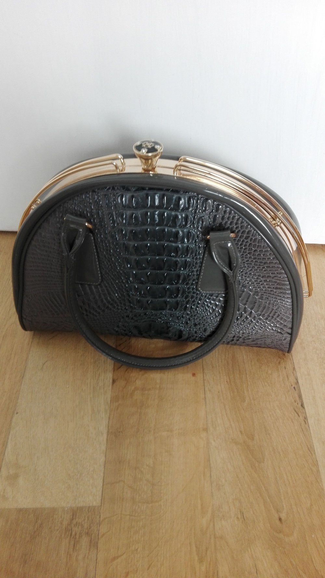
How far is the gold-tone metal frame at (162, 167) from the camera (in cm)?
44.9
